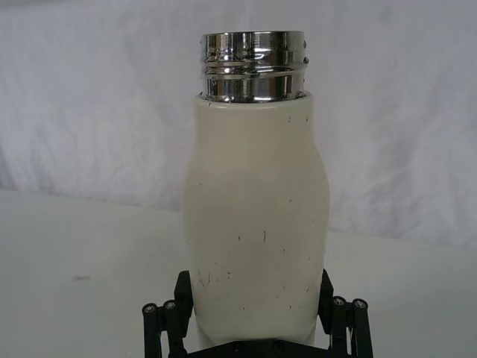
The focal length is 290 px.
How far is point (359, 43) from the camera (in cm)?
35.8
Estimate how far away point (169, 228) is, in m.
0.412
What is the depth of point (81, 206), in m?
0.479
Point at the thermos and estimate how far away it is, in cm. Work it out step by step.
Position in the image: (258, 224)
Endpoints: (252, 31), (259, 338)
Apparent size = sqrt((259 - 252)^2 + (338 - 31)^2) = 307 px
Actual size ≈ 12.9 cm
Depth = focal length * actual size / apparent size = 290 * 12.9 / 307 = 12.2 cm
